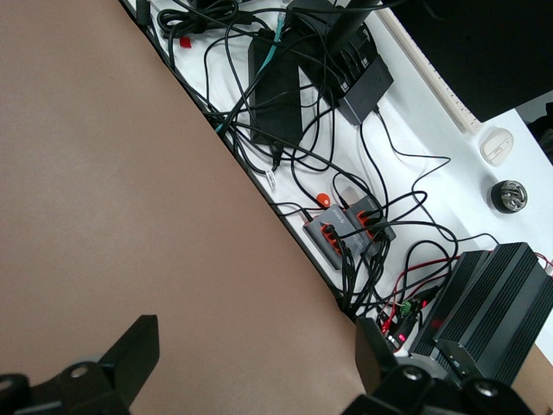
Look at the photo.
What's the depth of the surface at column 278, row 22 in this frame? 59.8 centimeters.
Depth of the surface at column 199, row 264 from the viewer? 48.2 centimeters.
How far away does the surface at column 486, row 41 sit from the point where this was shot? 46.6 centimeters.
Which lies at the greater depth: the surface at column 246, row 125 or the surface at column 54, row 139? The surface at column 246, row 125.
In this picture, how far from the camera is the surface at column 462, row 327? 52.0 centimeters.
What is the Euclidean distance between the surface at column 54, row 139 and the surface at column 462, row 327? 65.3 centimeters.
Can you tell how far the surface at column 229, row 134 is from the camera? 55.2 centimeters.
